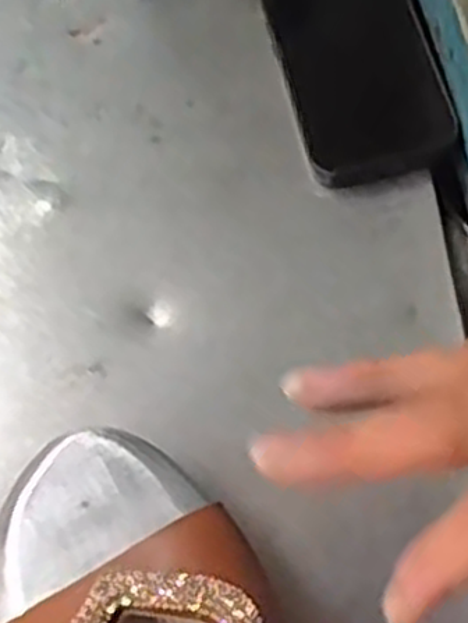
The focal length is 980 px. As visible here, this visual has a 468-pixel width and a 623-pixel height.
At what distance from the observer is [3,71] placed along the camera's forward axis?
1.719 ft

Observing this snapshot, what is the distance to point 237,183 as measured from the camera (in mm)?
470

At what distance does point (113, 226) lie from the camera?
46.1 cm

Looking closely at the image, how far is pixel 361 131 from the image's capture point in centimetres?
58.7

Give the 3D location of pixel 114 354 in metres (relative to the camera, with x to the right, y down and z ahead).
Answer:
(-0.050, 0.019, 0.427)

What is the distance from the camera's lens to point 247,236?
45.2 cm

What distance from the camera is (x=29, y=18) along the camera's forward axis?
0.545 m

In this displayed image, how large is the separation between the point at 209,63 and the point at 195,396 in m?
0.190

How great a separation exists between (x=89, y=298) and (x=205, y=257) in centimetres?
5.4

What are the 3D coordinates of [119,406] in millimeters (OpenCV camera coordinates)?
(-47, 40, 414)

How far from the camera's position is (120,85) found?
0.511m

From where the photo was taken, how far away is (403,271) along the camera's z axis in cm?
43.1

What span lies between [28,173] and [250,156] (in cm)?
10.4

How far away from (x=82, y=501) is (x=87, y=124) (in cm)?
21.2

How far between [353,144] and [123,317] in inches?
8.72

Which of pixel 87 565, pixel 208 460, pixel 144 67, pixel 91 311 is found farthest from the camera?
pixel 144 67

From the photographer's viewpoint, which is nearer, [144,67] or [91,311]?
[91,311]

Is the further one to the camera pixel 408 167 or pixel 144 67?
pixel 144 67

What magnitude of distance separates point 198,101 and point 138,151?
1.62 inches

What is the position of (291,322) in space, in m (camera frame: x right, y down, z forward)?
(0.025, 0.005, 0.423)

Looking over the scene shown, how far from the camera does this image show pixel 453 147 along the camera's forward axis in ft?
1.493

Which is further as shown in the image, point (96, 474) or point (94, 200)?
point (94, 200)

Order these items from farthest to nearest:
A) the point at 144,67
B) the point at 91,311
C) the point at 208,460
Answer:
1. the point at 144,67
2. the point at 91,311
3. the point at 208,460
